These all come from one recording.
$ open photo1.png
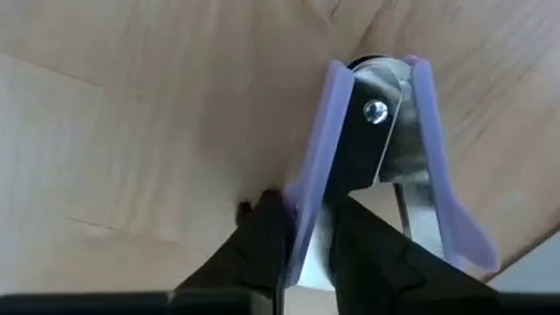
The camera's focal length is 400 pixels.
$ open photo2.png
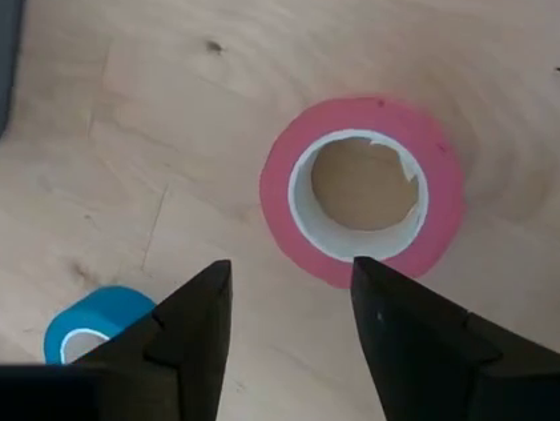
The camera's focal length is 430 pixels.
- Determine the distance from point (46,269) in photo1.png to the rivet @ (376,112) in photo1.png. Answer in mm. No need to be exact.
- about 95 mm
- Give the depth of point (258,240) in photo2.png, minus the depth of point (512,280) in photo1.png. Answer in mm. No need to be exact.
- 37 mm
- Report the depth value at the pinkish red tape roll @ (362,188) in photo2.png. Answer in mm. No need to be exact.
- about 158 mm
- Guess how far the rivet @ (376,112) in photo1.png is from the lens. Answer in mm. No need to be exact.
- about 92 mm
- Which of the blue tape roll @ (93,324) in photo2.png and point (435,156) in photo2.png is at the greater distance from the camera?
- the blue tape roll @ (93,324) in photo2.png
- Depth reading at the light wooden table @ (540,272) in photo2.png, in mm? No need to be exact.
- about 148 mm
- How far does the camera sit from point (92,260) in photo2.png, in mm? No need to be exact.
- about 208 mm
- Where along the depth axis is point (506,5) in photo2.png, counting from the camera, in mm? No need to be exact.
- about 128 mm
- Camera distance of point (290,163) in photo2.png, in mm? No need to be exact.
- about 137 mm
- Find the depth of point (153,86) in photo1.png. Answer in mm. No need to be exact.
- about 84 mm
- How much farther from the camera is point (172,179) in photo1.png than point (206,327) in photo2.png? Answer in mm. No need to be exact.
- 27 mm
